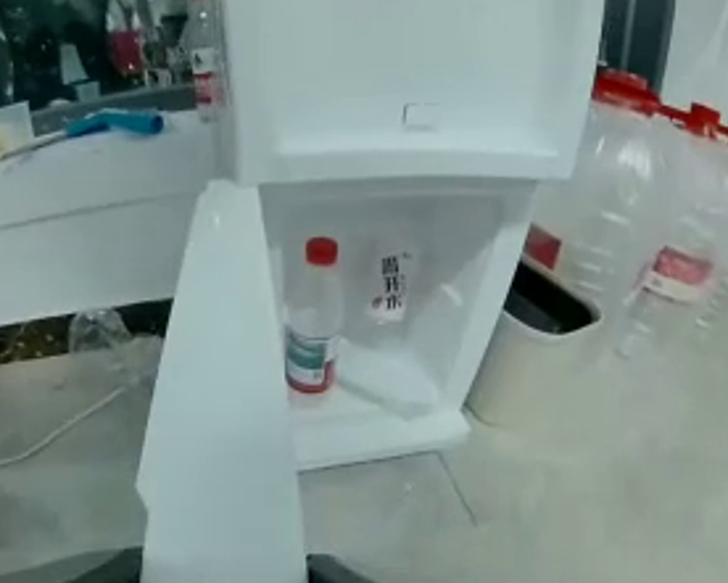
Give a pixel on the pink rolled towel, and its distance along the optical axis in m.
Pink rolled towel not visible.
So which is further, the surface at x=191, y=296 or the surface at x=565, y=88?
surface at x=565, y=88
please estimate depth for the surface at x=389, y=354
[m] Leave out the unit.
0.579
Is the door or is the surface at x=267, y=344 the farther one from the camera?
surface at x=267, y=344
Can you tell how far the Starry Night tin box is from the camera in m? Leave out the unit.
No Starry Night tin box in view.
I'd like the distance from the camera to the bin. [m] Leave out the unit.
0.669
